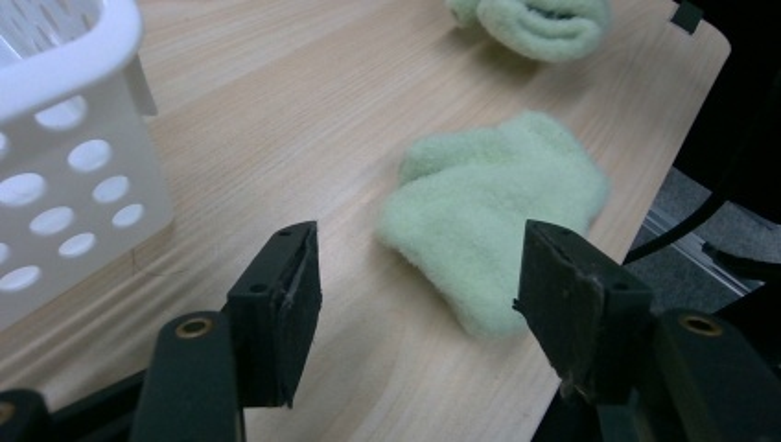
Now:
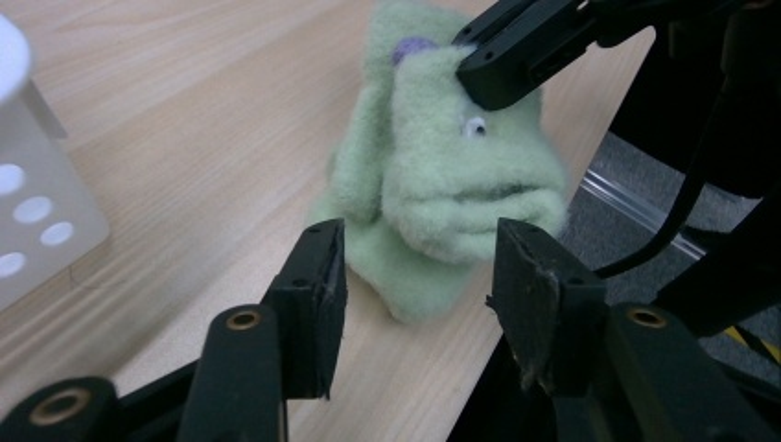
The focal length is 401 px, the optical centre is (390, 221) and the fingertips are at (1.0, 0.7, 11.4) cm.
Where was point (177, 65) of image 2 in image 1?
[244, 47]
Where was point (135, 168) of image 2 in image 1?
[199, 151]
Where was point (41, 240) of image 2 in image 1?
[112, 221]
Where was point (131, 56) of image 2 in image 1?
[199, 34]
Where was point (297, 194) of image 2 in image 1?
[364, 190]
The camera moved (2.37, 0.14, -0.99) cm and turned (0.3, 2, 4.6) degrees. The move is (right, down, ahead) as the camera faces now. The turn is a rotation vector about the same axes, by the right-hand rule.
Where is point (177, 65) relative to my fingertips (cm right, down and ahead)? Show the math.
Match in image 1: (244, 47)
Lens distortion: small
Corrected for the turn = (244, 47) rotated by (-0.3, -2, -4.6) degrees = (215, 60)
Disparity in x = 215 − 177 = 38 px
Pixels from centre = 215 − 390 = -175 px
Depth = (focal length × move right − pixels from centre × move ahead) ÷ disparity = (401 × 2.37 − (-175) × (-0.99)) ÷ 38 = (950.37 − 173.25) ÷ 38 = 777.12 ÷ 38 = 20.5 cm
Right of the camera = (x − centre x) × depth ÷ focal length = (177 − 390) × 20.5 ÷ 401 = -10.9 cm
Down from the camera = (y − centre y) × depth ÷ focal length = (65 − 221) × 20.5 ÷ 401 = -8.0 cm
From the fingertips = (right, down, depth) − fingertips = (-10.9, -8.0, 20.5) − (1.0, 0.7, 11.4) = (-11.9, -8.7, 9.1) cm
Would closing now pinch that exact spot? no
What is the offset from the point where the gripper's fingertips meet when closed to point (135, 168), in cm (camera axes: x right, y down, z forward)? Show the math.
Match in image 1: (199, 151)
Lens distortion: small
Corrected for the turn = (199, 151) rotated by (-0.3, -2, -4.6) degrees = (177, 168)
Disparity in x = 177 − 135 = 42 px
Pixels from centre = 177 − 390 = -213 px
Depth = (focal length × move right − pixels from centre × move ahead) ÷ disparity = (401 × 2.37 − (-213) × (-0.99)) ÷ 42 = (950.37 − 210.87) ÷ 42 = 739.5 ÷ 42 = 17.6 cm
Right of the camera = (x − centre x) × depth ÷ focal length = (135 − 390) × 17.6 ÷ 401 = -11.2 cm
Down from the camera = (y − centre y) × depth ÷ focal length = (168 − 221) × 17.6 ÷ 401 = -2.3 cm
From the fingertips = (right, down, depth) − fingertips = (-11.2, -2.3, 17.6) − (1.0, 0.7, 11.4) = (-12.2, -3.0, 6.2) cm
Would closing now pinch that exact spot? no
